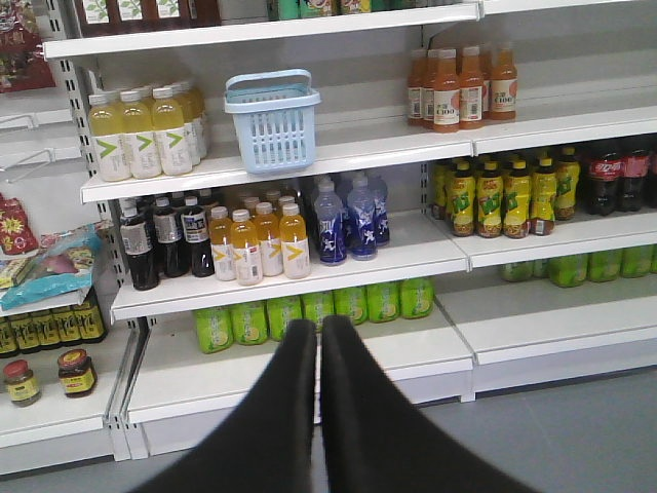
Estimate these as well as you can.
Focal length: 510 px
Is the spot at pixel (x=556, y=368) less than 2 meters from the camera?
yes
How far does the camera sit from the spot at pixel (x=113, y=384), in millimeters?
1326
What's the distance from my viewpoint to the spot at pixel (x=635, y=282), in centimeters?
157.6
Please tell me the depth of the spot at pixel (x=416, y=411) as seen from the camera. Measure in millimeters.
77
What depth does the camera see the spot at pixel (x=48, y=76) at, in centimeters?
128.7
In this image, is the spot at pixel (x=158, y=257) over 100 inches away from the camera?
no
